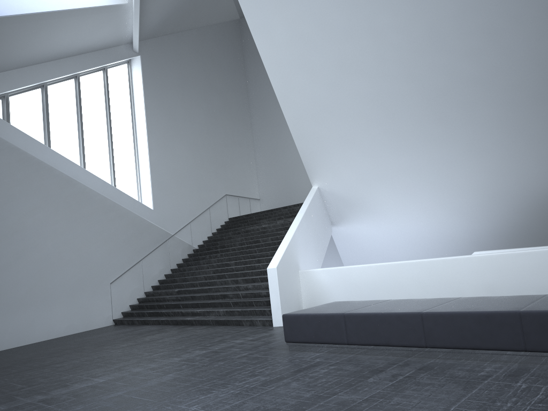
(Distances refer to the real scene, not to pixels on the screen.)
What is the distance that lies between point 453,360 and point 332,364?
4.85ft

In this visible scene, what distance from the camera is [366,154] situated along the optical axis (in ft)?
43.8

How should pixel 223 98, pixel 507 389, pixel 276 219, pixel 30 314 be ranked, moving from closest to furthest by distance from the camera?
pixel 507 389, pixel 30 314, pixel 276 219, pixel 223 98

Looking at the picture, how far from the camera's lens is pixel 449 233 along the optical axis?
14.4 m

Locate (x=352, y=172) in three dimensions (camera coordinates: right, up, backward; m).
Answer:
(2.37, 1.01, -14.36)

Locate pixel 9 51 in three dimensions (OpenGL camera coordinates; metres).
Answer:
(-6.68, 3.90, -11.98)

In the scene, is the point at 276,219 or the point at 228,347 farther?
the point at 276,219

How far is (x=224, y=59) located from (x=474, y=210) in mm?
15370

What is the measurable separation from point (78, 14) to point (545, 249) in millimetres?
12731

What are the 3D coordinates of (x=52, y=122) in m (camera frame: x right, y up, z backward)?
(-6.76, 2.54, -14.47)

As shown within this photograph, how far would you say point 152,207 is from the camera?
17.2 meters

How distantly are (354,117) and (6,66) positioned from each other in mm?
9204

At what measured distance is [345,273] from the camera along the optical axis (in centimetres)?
1114

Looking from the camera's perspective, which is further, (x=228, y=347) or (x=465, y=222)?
(x=465, y=222)

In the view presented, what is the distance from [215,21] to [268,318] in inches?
678

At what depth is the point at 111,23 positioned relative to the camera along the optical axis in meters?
15.0

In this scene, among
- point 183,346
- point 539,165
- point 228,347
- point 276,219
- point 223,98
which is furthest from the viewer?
point 223,98

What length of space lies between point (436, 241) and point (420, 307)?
9.28 meters

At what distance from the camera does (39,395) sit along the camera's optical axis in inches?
245

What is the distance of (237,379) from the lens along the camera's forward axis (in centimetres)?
593

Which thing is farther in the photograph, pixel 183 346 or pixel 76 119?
pixel 76 119

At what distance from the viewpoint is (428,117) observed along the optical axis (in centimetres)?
1114

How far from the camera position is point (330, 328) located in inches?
269
